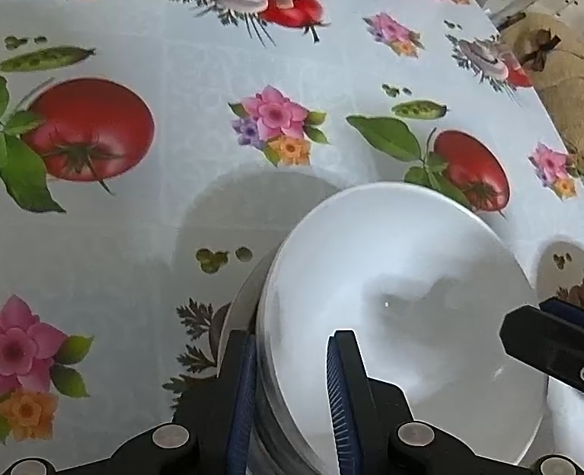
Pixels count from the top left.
(1) From this vantage point, how far off is the spot at pixel (534,224)?
Solution: Approx. 307 mm.
(2) From this vantage point, how far off is the spot at pixel (340,1)?
Solution: Approx. 352 mm.
(3) From this vantage point, how far off is the spot at pixel (179,375)?
Solution: Approx. 178 mm.
(4) From this vantage point, how far off is the spot at pixel (377,300)?
Solution: Approx. 179 mm.
(5) From this vantage point, how far off is the spot at pixel (302,149)?
Solution: Approx. 256 mm.
(6) From this vantage point, how far off is the spot at pixel (37,340)?
Solution: Approx. 162 mm.
